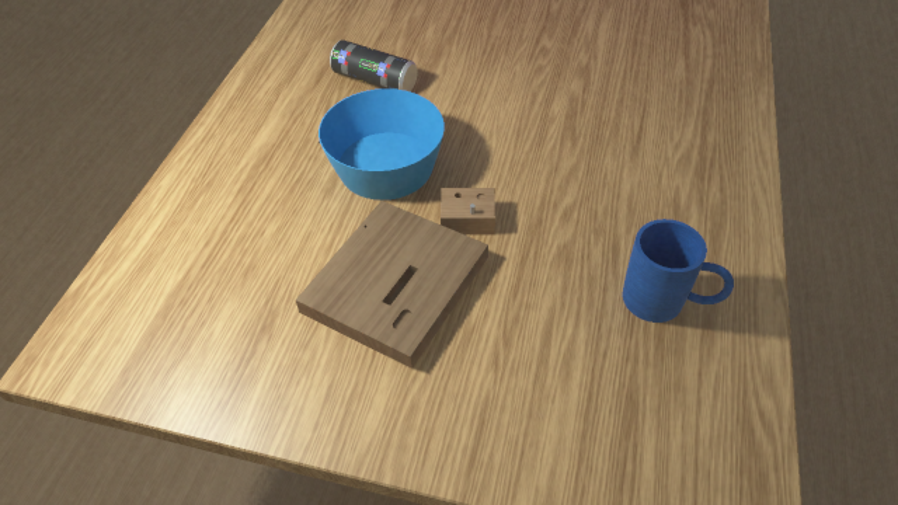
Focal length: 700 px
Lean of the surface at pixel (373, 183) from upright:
14 degrees
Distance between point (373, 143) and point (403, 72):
13cm
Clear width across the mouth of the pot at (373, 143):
17cm
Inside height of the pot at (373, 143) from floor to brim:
7cm
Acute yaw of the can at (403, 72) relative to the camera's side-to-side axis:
28 degrees
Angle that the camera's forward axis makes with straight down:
40 degrees
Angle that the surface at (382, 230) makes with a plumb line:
90 degrees
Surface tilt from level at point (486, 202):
5 degrees
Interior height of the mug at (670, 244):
10cm
